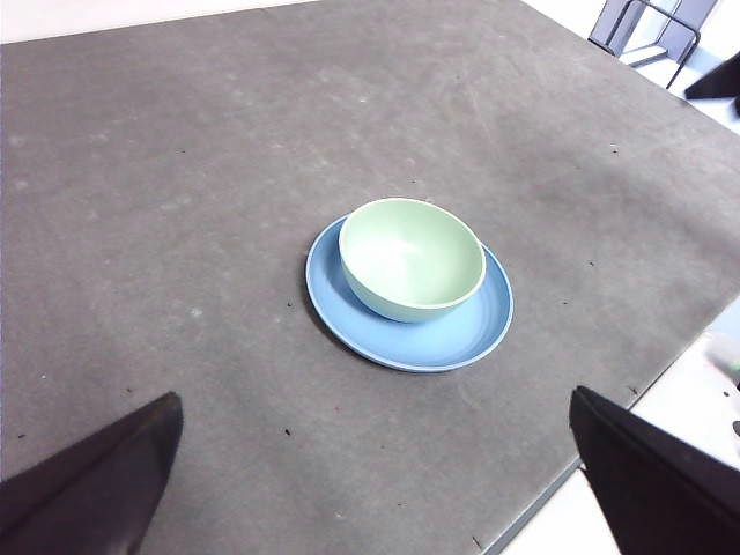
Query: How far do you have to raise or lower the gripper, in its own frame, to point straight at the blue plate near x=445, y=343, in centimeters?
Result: You'd move 15.1 cm down.
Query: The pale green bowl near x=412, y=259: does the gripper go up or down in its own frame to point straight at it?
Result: Shift down.
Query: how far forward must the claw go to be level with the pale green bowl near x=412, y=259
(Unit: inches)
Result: Approx. 15.7 in.
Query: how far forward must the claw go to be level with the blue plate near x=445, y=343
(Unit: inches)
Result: Approx. 12.5 in.
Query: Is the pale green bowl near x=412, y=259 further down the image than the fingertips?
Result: No.
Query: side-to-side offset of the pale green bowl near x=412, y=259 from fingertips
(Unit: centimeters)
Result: It's 3.3 cm to the right.
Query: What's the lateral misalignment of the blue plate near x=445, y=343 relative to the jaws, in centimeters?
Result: Should be 5.9 cm to the right.
